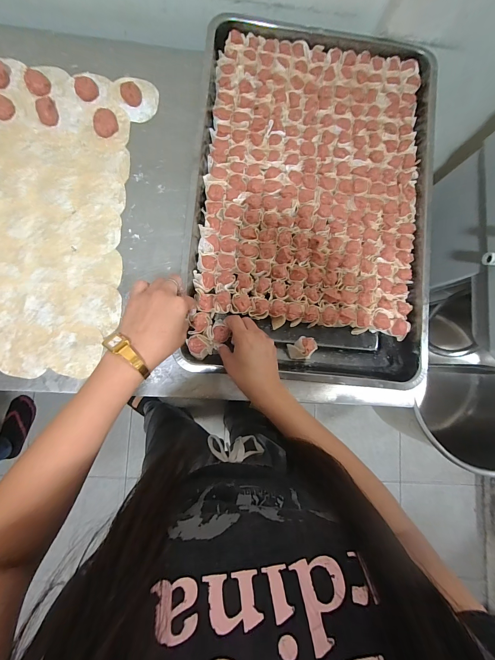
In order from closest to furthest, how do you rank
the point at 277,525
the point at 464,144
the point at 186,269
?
the point at 277,525
the point at 186,269
the point at 464,144

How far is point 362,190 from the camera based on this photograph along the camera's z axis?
1.551ft

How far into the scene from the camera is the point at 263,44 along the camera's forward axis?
0.477 meters

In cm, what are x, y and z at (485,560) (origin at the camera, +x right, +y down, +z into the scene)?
(102.9, 99.7, 123.2)

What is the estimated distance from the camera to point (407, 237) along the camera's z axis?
1.546ft

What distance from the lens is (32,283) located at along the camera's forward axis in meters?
0.442

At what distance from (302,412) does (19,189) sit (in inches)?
21.44

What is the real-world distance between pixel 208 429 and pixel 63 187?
999 millimetres

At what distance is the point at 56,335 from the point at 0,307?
9.1 cm

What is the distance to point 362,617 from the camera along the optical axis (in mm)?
149

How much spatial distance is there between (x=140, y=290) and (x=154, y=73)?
1.389 ft

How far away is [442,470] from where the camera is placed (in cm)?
129.2

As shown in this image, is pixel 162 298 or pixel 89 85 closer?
pixel 162 298

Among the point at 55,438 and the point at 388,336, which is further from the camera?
the point at 388,336

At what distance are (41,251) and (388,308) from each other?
0.553 metres

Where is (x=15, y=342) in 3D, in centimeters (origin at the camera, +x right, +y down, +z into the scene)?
(-35.4, 1.8, 43.3)

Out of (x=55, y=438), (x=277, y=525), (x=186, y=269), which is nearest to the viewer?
(x=277, y=525)

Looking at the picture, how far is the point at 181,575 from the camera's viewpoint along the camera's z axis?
160 millimetres

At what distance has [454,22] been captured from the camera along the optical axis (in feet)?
1.477

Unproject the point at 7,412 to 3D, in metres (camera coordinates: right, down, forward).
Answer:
(-0.942, 0.323, 1.117)

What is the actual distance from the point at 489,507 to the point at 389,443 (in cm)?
50.6

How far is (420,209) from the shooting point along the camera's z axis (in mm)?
477
